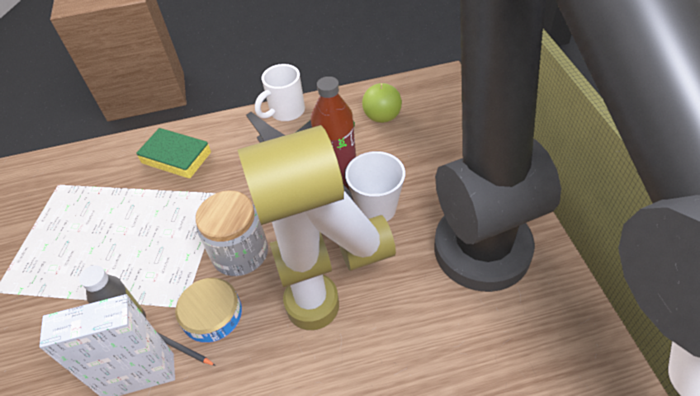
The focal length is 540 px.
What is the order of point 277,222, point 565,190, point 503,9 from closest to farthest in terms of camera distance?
point 277,222 → point 503,9 → point 565,190

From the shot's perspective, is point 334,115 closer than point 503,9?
No

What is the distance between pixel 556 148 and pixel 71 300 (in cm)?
81.7

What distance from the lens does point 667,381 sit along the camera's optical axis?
78.3 cm

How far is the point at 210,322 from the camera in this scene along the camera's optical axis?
712mm

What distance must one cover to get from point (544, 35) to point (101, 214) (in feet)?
2.625

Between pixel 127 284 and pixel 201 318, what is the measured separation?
160 millimetres

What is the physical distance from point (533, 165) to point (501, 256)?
0.151 metres

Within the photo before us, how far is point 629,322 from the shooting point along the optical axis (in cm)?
84.4

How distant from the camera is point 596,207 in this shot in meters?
0.861

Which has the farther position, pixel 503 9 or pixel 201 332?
pixel 201 332

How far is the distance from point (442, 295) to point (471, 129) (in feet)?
0.857

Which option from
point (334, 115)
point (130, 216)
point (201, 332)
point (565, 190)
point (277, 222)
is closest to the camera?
point (277, 222)

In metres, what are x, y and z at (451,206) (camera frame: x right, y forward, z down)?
(0.129, 0.686, 0.011)

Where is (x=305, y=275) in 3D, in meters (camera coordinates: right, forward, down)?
(-0.052, 0.637, 0.092)

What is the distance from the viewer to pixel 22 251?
33.45 inches

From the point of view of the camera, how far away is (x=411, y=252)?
801 mm

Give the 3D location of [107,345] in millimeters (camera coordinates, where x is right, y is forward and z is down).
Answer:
(-267, 596, 163)

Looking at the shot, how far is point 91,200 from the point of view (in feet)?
2.975

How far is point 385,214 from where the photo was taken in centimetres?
81.8

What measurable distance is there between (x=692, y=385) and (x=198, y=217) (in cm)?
58.3

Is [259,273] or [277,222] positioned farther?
[259,273]

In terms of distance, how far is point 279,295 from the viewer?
0.770 metres
